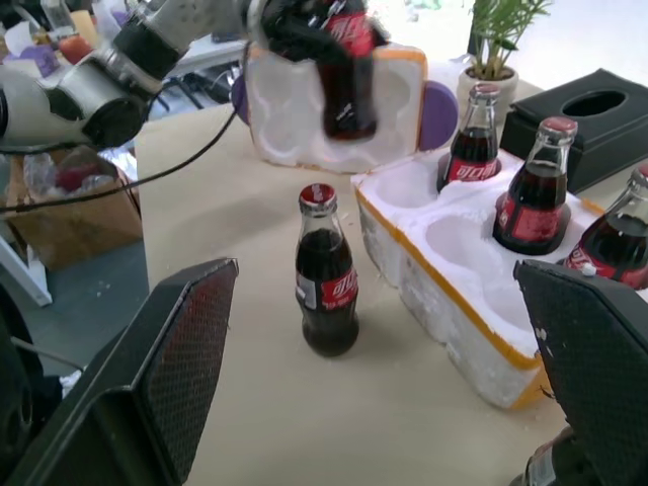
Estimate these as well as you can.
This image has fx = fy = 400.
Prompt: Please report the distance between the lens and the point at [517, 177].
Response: Approximately 329 mm

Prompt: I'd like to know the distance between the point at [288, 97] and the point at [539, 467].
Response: Approximately 502 mm

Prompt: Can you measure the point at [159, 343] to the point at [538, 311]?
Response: Approximately 80 mm

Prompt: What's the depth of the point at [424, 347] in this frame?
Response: Approximately 385 mm

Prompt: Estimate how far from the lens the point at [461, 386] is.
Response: Approximately 353 mm

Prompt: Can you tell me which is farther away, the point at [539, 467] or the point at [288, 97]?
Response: The point at [288, 97]

